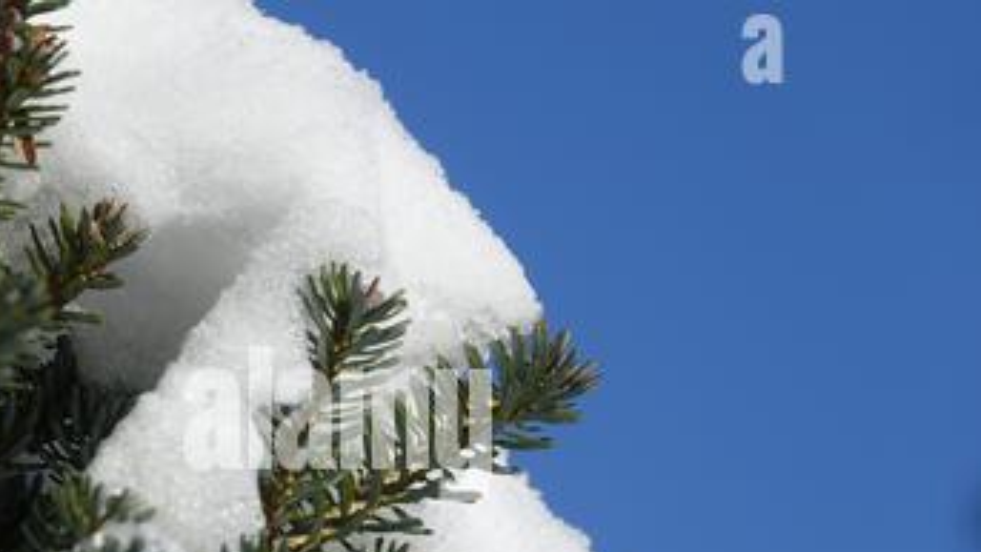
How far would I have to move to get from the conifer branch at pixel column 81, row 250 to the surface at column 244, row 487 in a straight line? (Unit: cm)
10
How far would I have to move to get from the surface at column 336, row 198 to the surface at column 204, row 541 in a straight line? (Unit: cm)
15
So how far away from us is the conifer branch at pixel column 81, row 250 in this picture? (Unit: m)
0.90
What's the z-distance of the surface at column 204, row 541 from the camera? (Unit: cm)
87
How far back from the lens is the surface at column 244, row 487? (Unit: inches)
35
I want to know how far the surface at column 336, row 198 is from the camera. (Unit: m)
0.94
